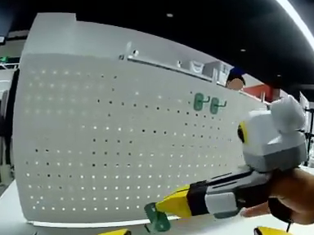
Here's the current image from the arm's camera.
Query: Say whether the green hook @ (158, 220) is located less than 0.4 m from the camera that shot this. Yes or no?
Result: Yes
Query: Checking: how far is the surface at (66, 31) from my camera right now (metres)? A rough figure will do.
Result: 2.35 m
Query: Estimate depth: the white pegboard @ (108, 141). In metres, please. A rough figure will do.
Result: 0.35 m
